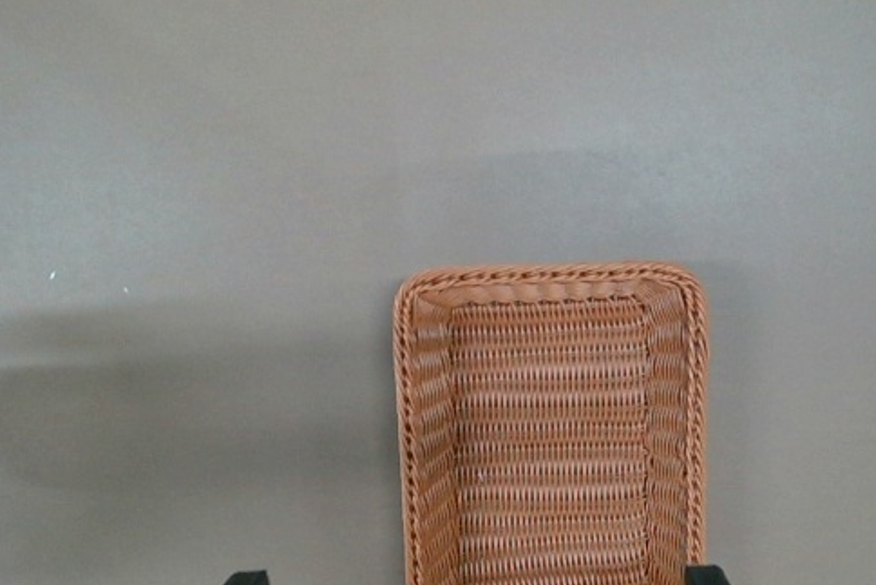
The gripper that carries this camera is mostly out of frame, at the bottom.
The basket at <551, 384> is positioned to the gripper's right.
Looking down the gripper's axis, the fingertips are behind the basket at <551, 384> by 43 cm.
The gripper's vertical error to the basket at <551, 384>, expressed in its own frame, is 4 cm down.
